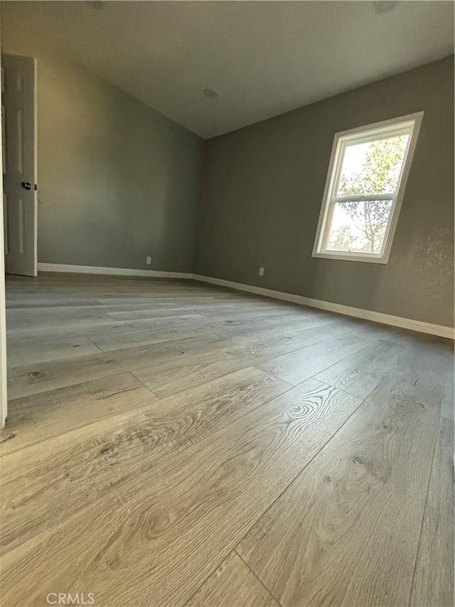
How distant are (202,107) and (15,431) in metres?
4.34

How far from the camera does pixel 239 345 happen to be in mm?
1437

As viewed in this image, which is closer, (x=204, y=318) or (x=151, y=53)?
(x=204, y=318)

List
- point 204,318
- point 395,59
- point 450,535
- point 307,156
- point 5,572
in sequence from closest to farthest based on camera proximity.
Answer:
point 5,572
point 450,535
point 204,318
point 395,59
point 307,156

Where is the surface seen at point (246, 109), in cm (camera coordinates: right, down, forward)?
(27, -274, 352)

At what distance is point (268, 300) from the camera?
3305mm

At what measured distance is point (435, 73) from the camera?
238 cm

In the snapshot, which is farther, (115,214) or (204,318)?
(115,214)

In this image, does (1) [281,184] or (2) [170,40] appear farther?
(1) [281,184]

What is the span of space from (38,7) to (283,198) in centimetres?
312

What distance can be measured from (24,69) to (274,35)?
2.39 metres

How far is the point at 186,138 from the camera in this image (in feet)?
13.9

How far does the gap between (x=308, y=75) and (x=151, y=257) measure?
3.15m

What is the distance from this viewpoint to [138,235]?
13.0ft

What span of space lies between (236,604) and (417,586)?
1.05 feet

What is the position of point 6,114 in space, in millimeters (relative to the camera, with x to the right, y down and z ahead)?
(-2196, -1868, 2465)

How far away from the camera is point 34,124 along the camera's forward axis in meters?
2.44

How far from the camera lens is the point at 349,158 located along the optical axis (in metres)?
3.02

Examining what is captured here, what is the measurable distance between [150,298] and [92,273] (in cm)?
167

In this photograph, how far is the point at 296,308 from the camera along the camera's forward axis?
9.71 ft

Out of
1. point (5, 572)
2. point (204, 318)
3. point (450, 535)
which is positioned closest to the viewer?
point (5, 572)

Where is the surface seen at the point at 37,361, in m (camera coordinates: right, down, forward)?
(-0.73, 0.22, 0.95)

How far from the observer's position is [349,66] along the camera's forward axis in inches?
100
